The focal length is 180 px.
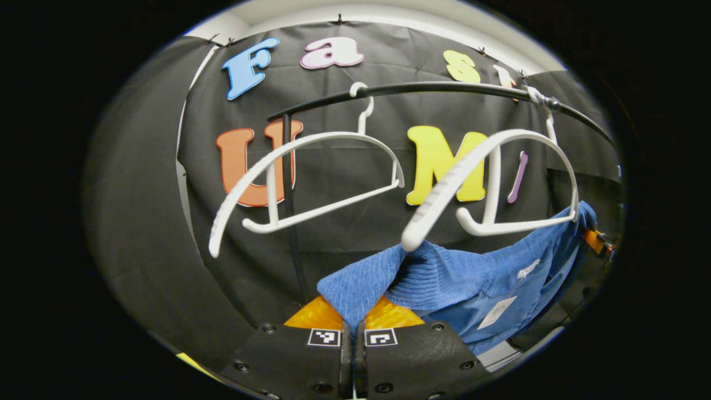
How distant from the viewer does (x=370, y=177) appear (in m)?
0.525

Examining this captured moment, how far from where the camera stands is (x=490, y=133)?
1.670 ft

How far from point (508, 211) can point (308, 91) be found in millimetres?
958

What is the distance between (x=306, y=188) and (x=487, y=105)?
79.9 centimetres

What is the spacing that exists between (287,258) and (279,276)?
11.0 cm

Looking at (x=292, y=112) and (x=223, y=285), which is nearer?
(x=292, y=112)

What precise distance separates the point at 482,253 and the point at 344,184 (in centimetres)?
72.2

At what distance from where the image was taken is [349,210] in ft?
1.798

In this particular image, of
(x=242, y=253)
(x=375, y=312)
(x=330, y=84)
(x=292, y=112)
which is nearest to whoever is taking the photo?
(x=375, y=312)

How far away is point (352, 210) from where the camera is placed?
1.801 feet

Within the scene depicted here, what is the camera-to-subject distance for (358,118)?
0.485 m

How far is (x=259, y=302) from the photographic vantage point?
0.604 m

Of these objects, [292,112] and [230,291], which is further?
[230,291]

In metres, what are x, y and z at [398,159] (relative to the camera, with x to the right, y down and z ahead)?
(0.131, -0.138, 0.524)

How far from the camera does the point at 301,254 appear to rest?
568 millimetres

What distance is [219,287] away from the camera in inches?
19.80

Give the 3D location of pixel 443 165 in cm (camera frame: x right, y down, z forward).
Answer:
(28.9, -12.9, 53.0)
